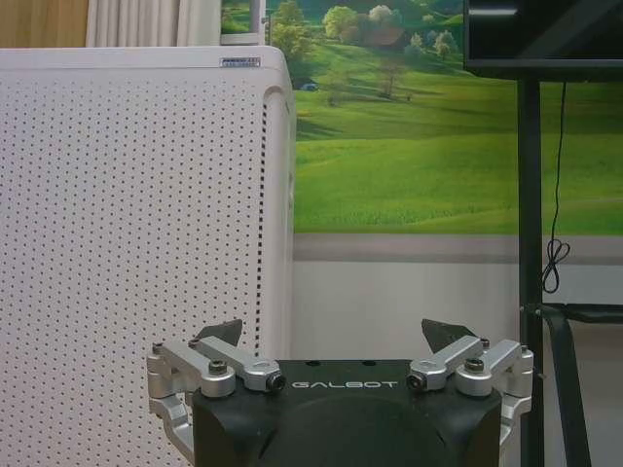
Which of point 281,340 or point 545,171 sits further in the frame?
point 545,171

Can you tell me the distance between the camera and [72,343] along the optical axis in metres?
0.641

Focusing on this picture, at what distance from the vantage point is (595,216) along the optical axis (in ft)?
3.600

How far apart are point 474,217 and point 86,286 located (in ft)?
3.249

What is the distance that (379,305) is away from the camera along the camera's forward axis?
1125 mm

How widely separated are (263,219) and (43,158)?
40.3cm

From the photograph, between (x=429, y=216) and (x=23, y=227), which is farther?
(x=429, y=216)

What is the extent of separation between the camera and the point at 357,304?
3.708 feet

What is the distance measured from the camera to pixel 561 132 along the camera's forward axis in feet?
3.626

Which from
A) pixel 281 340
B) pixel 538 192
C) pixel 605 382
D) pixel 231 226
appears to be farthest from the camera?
pixel 605 382

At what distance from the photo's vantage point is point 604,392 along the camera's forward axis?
107.0cm

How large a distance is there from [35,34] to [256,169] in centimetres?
71.1

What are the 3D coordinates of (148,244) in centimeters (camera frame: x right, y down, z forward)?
(-27.6, 0.9, 64.0)

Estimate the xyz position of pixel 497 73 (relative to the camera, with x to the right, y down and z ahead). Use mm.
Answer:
(441, -398, 910)

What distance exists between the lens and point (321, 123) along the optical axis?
3.827ft

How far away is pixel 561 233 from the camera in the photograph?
1.101m

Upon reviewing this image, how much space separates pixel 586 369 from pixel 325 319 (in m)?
0.749

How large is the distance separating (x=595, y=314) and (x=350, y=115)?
808mm

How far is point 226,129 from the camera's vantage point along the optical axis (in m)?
0.643

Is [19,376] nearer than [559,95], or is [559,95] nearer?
[19,376]

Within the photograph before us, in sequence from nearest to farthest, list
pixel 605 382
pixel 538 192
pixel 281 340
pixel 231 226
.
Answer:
pixel 231 226
pixel 281 340
pixel 538 192
pixel 605 382

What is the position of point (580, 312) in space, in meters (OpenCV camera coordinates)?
(0.595, 0.163, 0.847)

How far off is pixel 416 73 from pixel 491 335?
80.7 cm
